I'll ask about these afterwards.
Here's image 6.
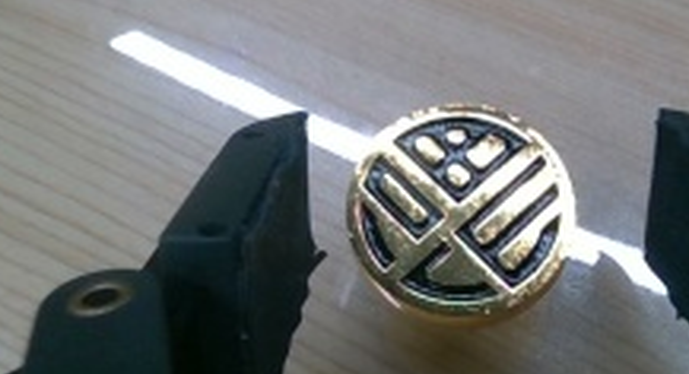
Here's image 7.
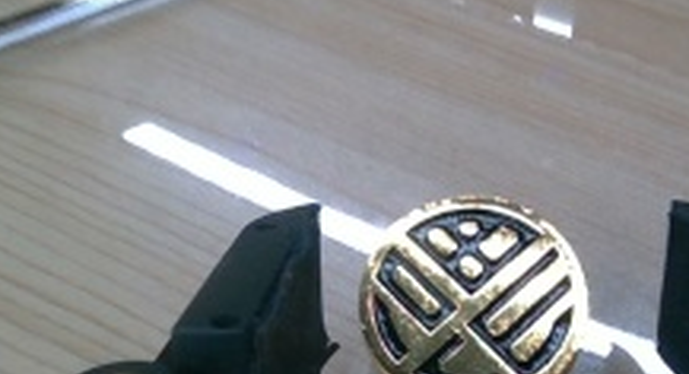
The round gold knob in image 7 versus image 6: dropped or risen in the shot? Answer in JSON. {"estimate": "dropped"}
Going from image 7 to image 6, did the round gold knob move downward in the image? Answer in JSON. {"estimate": "no"}
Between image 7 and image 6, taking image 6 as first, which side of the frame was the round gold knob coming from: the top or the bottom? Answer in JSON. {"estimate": "the top"}
